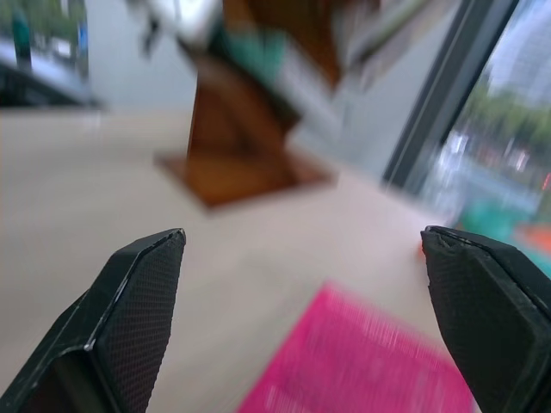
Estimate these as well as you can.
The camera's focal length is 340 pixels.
[request] Distance from camera: which is greater, the surface at column 368, row 346 or the surface at column 139, row 263?
[reply] The surface at column 368, row 346
[request] is the surface at column 495, row 313 nearer to camera compared to the surface at column 193, row 125
True or false?
[reply] True
[request] how much further is the surface at column 449, row 343 than the surface at column 523, row 329 from the cam
Measure in centimeters.
[reply] 2.5 centimeters
